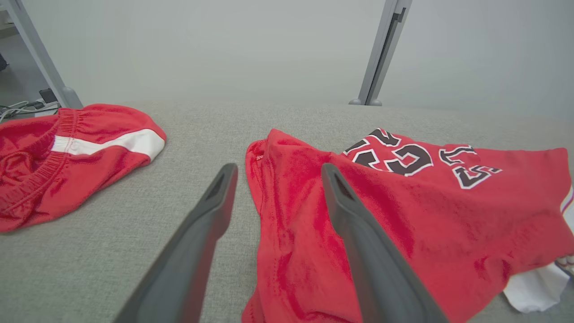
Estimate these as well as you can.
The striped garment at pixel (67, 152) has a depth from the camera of 246 mm.
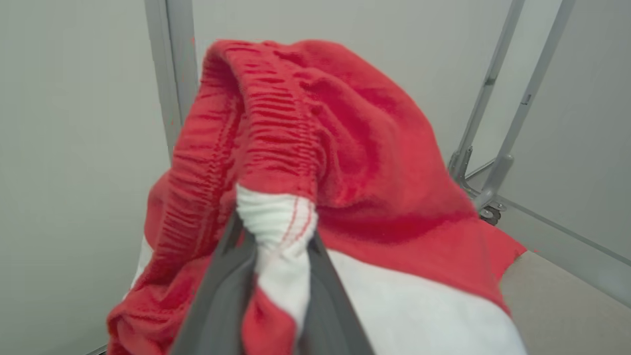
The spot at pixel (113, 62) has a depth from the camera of 421 mm.
